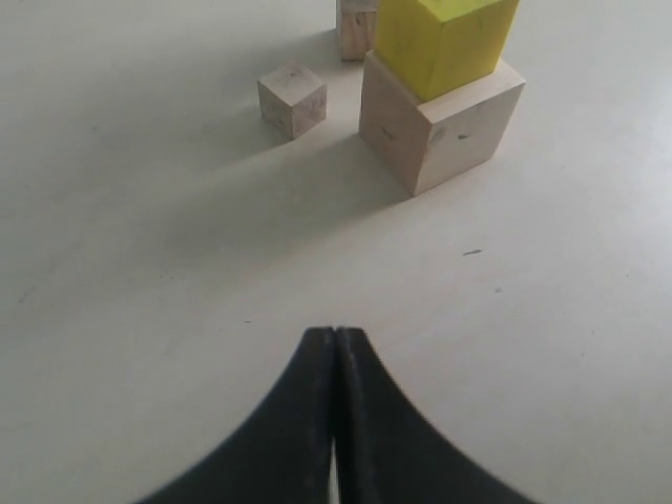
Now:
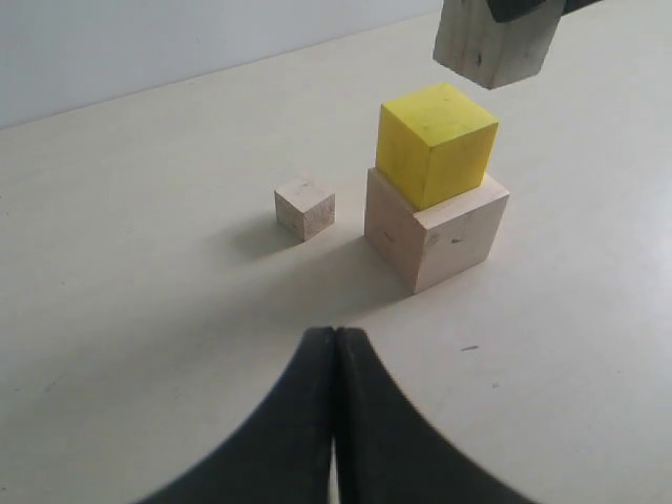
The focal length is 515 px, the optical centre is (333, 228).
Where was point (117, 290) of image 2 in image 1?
[87, 193]
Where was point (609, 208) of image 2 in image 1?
[626, 100]
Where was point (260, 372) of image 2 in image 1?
[250, 280]
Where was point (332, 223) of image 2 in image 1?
[323, 118]
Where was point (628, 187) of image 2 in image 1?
[647, 77]
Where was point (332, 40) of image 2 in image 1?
out of view
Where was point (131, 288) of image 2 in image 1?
[103, 191]
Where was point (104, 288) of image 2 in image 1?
[73, 191]
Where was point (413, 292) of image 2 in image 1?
[412, 194]
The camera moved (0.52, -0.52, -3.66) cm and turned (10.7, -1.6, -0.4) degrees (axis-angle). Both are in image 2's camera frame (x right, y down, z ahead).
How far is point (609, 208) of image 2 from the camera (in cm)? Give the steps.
In image 1: (626, 100)
Lens distortion: small
Corrected for the turn = (626, 100) rotated by (-10.7, 1.6, 0.4) degrees = (637, 200)
Parallax in x = 637 - 609 = 28 px
Pixels from centre = 637 - 333 = 304 px
Depth = (focal length * move right - pixels from centre * move ahead) / parallax = (515 * 0.52 - 304 * (-3.66)) / 28 = (267.8 - (-1112.64)) / 28 = 1380.44 / 28 = 49.3 cm
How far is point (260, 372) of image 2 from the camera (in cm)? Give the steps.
In image 1: (250, 280)
Lens distortion: small
Corrected for the turn = (250, 280) rotated by (-10.7, 1.6, 0.4) degrees = (261, 379)
Parallax in y = 379 - 372 = 7 px, too small to triangulate
Estimated depth ≈ 38.3 cm
